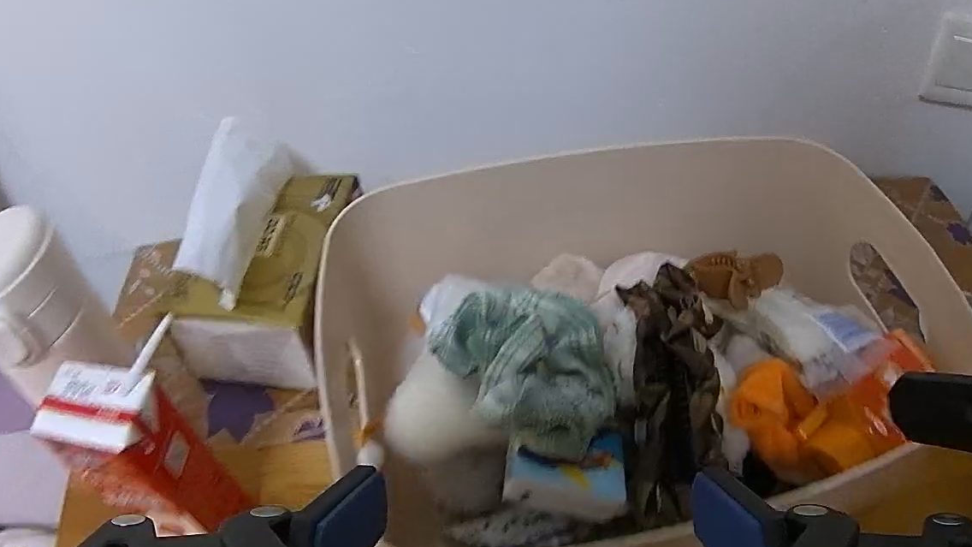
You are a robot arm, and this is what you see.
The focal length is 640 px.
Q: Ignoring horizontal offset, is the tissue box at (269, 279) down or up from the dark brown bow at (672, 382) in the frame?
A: Up.
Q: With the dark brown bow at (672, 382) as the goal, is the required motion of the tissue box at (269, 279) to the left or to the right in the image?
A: Right.
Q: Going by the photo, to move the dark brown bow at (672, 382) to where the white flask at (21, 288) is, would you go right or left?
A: Left.
